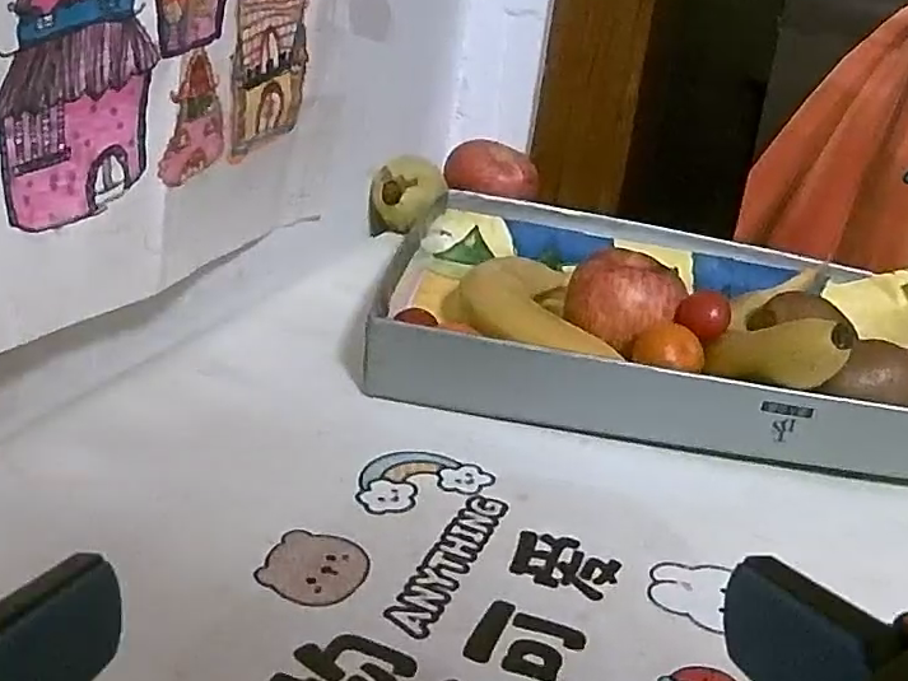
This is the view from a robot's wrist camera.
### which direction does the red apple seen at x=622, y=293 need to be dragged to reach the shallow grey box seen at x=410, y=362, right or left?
Left.

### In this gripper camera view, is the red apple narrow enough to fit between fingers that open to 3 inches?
Yes.

